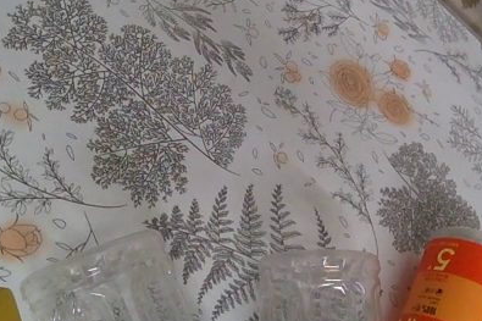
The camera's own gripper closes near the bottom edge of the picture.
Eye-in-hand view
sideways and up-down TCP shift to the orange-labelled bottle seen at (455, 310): 4.5 inches to the right and 5.1 inches down
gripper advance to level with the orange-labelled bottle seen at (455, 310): 4.9 inches
